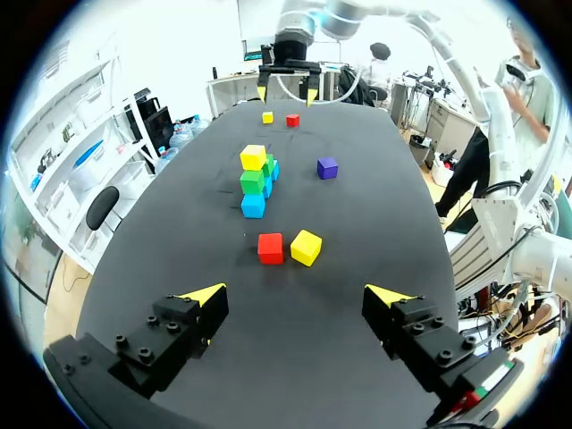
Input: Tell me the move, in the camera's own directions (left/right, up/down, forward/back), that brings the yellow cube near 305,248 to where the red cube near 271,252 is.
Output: left by 4.3cm; down by 0.6cm; back by 0.1cm
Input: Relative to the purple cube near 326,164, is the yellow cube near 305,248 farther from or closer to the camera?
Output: closer
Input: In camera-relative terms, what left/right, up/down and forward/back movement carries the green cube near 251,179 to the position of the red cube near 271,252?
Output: right by 3.5cm; down by 10.2cm; back by 4.1cm
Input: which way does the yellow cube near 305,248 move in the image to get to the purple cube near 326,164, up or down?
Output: up
